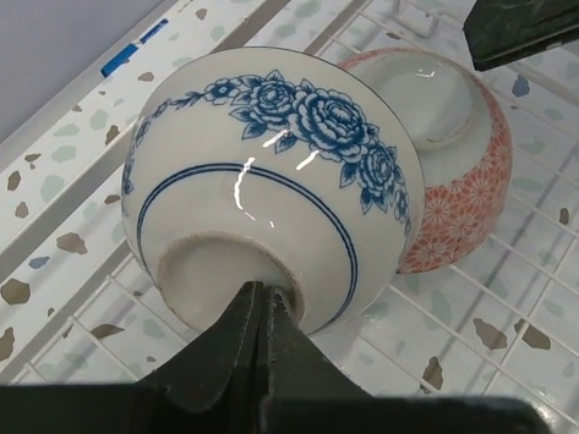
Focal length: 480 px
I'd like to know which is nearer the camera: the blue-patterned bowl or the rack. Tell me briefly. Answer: The blue-patterned bowl is closer to the camera.
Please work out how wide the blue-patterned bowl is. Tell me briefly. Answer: It's about 7.1 cm across.
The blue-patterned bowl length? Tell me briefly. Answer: It comes to about 10.1 cm.
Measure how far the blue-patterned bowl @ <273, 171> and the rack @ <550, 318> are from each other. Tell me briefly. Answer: My estimate is 20.8 cm.
